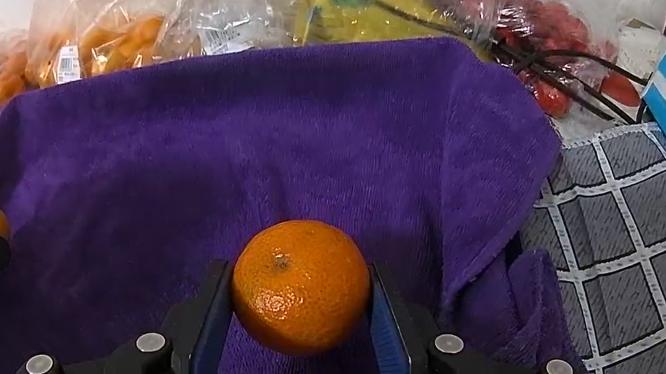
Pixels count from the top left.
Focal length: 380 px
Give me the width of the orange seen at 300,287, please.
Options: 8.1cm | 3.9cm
3.9cm
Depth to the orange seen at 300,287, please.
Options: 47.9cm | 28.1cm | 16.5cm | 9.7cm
9.7cm
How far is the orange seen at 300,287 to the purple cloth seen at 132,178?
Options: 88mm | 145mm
145mm
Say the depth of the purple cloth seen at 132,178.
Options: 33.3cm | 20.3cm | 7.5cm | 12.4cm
20.3cm
